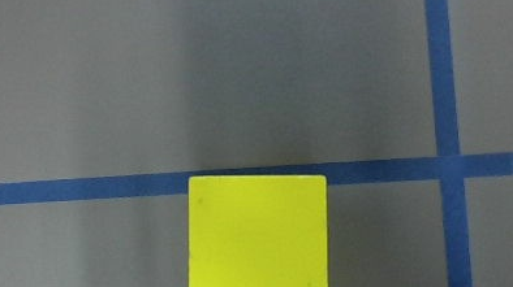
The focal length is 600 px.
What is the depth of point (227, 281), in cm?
21.7
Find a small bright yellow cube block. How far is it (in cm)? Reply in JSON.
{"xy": [258, 226], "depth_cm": 21.7}
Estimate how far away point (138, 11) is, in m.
0.277
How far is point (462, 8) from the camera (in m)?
0.265
